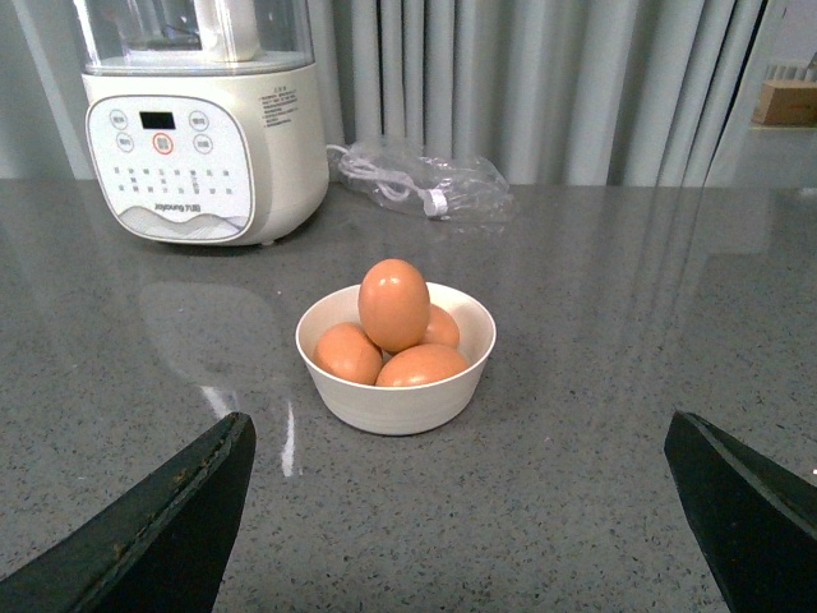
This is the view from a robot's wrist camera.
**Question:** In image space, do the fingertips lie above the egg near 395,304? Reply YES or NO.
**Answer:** NO

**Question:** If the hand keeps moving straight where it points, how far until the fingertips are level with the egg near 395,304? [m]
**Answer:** around 0.172 m

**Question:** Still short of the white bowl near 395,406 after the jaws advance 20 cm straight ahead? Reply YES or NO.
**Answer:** NO

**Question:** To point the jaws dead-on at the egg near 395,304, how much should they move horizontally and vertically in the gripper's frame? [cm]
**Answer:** left 1.7 cm, then down 6.8 cm

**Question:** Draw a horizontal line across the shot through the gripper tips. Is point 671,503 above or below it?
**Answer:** below

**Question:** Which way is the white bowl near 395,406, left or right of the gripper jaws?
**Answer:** left

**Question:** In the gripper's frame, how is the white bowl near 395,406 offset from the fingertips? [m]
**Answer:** left 0.016 m, then down 0.106 m, then forward 0.131 m

